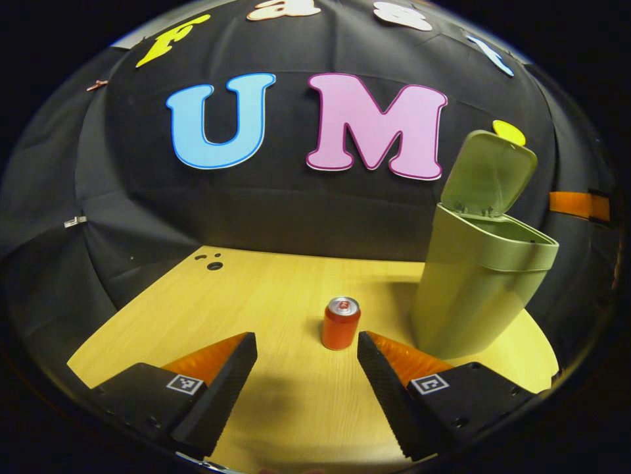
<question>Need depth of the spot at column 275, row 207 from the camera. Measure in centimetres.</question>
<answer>59.0 centimetres</answer>
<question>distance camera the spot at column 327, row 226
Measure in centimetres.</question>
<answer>61.1 centimetres</answer>
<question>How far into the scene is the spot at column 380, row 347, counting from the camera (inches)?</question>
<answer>4.7 inches</answer>
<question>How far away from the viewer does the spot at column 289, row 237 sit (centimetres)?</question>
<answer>64.7 centimetres</answer>
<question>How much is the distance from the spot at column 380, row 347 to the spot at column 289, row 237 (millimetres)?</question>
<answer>548 millimetres</answer>
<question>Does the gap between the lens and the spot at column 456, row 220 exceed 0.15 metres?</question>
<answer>yes</answer>
